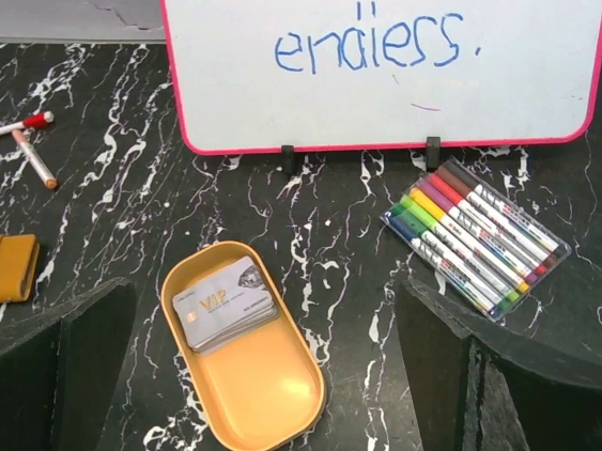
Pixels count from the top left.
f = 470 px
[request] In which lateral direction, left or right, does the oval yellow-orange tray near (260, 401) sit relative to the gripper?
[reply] left
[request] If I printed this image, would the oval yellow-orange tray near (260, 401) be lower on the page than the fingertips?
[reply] yes
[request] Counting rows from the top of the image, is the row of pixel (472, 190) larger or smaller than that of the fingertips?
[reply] smaller
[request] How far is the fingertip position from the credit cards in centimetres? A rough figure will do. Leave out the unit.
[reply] 30
